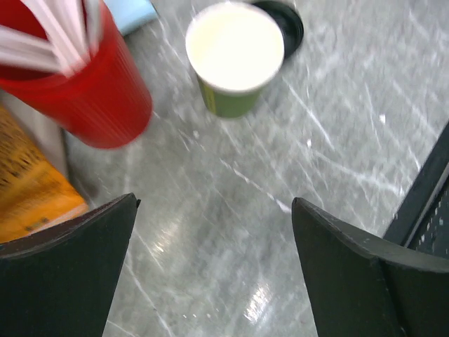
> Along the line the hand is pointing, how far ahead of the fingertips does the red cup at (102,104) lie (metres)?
About 0.120 m along the axis.
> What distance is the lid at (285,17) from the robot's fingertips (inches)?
12.9 in, roughly.
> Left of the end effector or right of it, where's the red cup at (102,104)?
I'm going with left.
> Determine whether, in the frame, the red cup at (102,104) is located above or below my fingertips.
The red cup at (102,104) appears above the fingertips in the frame.
